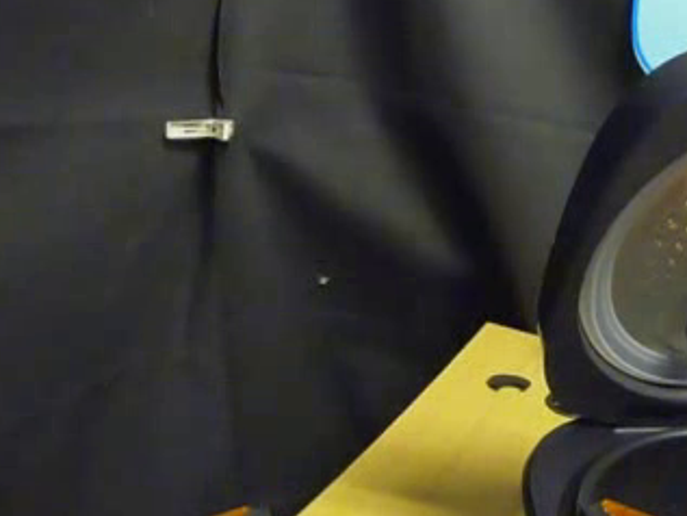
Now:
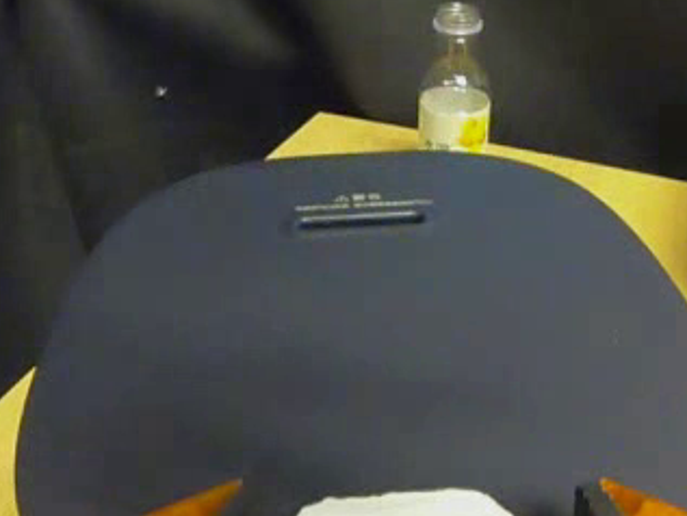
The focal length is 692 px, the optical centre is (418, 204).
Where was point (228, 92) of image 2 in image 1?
[390, 290]
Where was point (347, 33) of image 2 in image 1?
[526, 256]
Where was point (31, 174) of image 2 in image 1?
[182, 333]
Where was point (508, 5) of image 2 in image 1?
hidden
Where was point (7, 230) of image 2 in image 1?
[149, 383]
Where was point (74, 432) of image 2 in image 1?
out of view
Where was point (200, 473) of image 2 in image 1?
out of view
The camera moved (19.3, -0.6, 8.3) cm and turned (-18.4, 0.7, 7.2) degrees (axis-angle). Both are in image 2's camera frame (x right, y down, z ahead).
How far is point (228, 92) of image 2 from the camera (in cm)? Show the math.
In image 1: (390, 290)
Lens distortion: too large to triangulate
Depth ≈ 81.7 cm
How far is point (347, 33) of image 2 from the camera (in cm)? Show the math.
In image 1: (526, 256)
Lens distortion: too large to triangulate
Depth ≈ 72.9 cm
